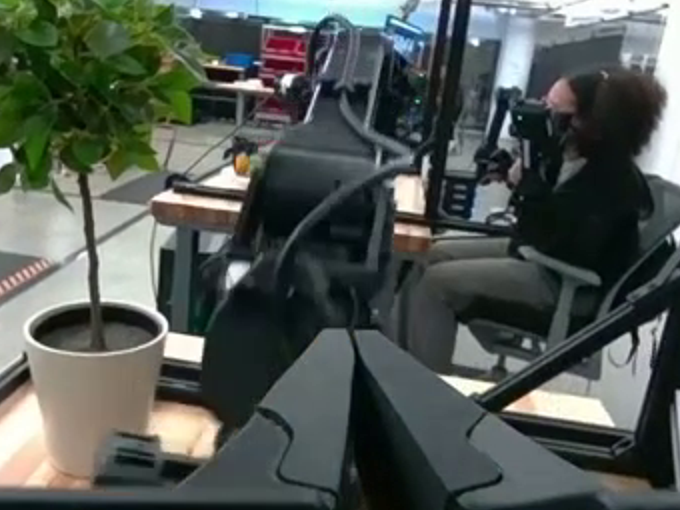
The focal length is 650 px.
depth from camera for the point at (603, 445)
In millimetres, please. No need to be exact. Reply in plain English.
Estimated at 776 mm.
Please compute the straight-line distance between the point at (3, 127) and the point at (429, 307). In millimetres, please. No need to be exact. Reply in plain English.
Approximately 1642 mm.
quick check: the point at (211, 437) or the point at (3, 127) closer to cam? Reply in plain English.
The closer one is the point at (3, 127).
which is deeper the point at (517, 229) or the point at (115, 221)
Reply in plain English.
The more distant is the point at (115, 221).
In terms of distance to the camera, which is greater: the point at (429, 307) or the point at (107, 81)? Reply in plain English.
That's the point at (429, 307).
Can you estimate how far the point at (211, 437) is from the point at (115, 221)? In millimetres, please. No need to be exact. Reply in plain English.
It comes to 4033 mm.
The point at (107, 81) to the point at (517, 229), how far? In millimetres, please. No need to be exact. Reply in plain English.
Close to 1759 mm.
